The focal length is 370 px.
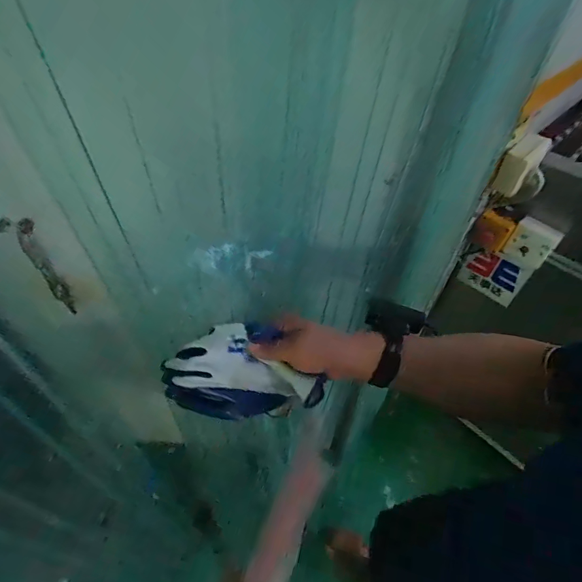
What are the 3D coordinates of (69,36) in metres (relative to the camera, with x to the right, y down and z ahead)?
(-0.302, -0.346, 0.509)

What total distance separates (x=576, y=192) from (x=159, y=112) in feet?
2.678

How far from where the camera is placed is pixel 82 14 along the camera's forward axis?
0.480 m

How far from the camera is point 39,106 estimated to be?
60.4 centimetres

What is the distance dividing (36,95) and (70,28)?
0.147m

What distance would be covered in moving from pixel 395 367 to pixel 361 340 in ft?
0.163

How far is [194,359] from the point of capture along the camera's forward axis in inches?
15.69

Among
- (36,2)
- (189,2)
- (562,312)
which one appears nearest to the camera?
(189,2)

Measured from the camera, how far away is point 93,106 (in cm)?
58.4

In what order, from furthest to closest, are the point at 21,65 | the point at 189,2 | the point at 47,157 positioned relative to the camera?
the point at 47,157
the point at 21,65
the point at 189,2

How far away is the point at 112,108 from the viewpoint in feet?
1.906

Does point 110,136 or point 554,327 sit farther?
point 554,327

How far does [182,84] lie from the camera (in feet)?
1.645

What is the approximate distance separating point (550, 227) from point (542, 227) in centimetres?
1.6

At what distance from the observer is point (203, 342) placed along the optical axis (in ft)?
1.339

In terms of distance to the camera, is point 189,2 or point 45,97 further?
point 45,97

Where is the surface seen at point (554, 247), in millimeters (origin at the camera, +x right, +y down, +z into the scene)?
(583, -96, 825)

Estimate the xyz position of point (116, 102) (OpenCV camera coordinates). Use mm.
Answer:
(-267, -288, 570)

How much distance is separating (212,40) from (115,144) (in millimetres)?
303

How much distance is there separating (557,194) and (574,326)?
1.513 feet

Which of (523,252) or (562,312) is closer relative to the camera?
(523,252)

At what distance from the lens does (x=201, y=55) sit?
0.448 m

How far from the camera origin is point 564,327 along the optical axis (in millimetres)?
1049
